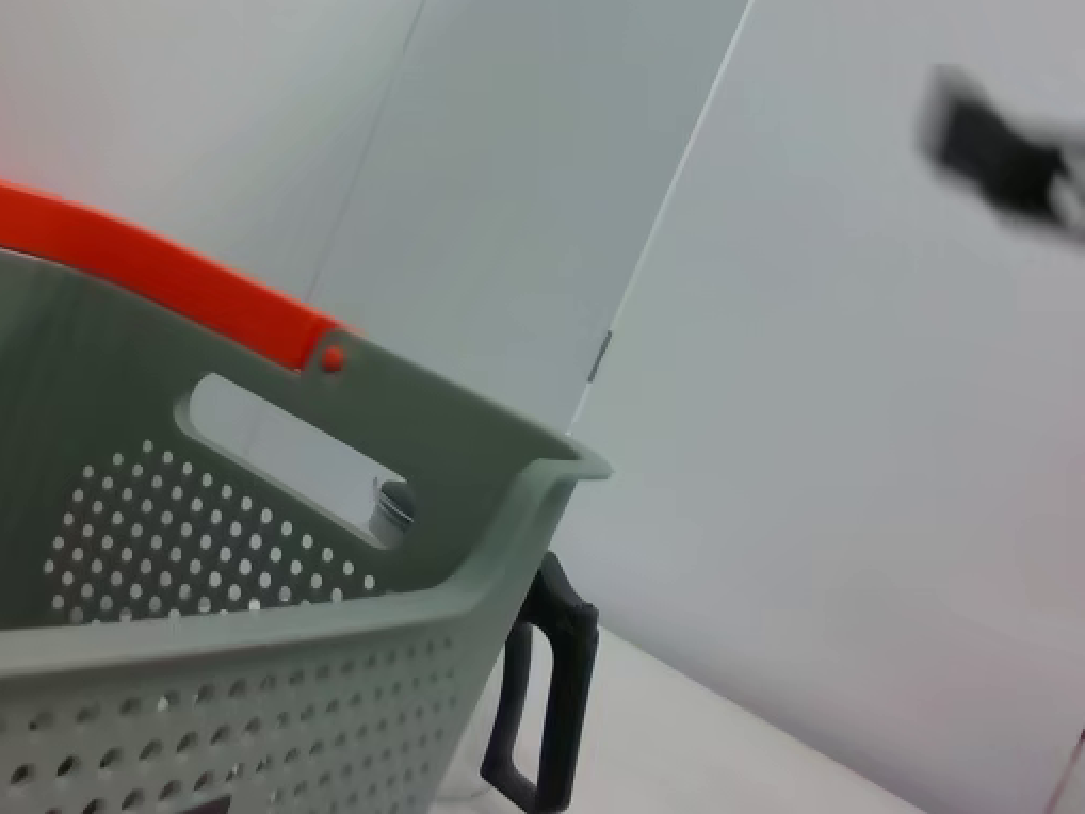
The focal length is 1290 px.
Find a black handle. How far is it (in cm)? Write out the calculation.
Location: (553, 606)
Endpoints: (504, 676), (588, 691)
Apparent size = sqrt((588 - 504)**2 + (691 - 676)**2) = 85 px
True size ~ 3.8 cm
Distance = focal length * true size / apparent size = 1290 * 3.8 / 85 = 57.7 cm
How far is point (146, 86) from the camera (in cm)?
54.1
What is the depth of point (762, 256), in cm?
93.7
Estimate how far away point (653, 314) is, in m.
0.980
